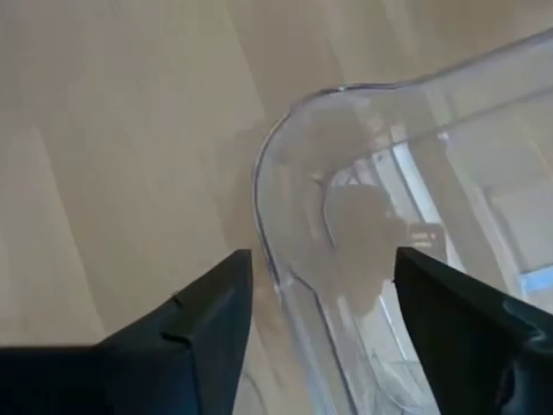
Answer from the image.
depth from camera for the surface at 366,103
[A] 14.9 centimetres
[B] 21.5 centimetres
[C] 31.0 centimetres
[B] 21.5 centimetres
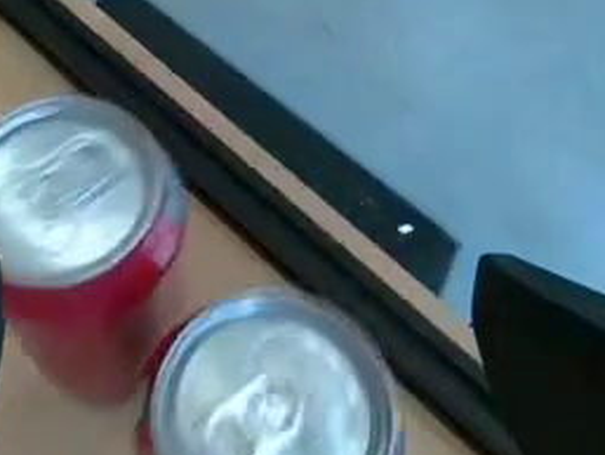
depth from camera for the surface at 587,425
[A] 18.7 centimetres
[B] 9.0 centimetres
[B] 9.0 centimetres
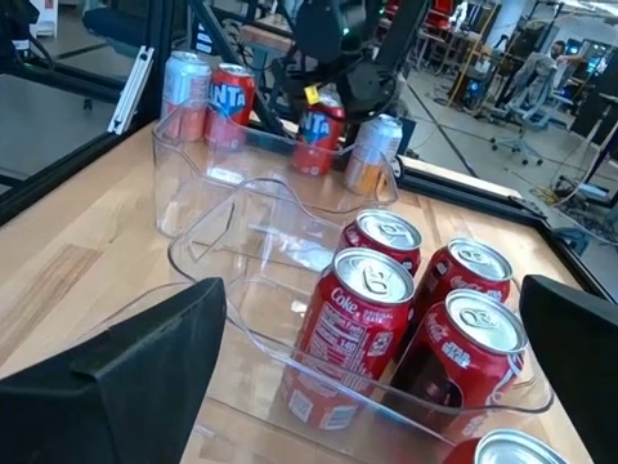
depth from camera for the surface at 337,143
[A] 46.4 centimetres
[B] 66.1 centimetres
[B] 66.1 centimetres
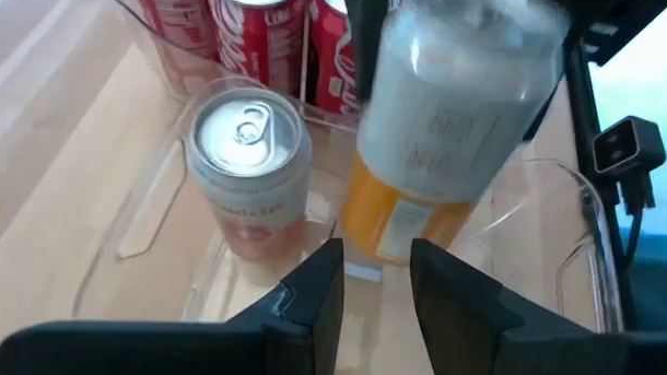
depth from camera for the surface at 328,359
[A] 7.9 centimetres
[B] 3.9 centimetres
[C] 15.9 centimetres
[A] 7.9 centimetres
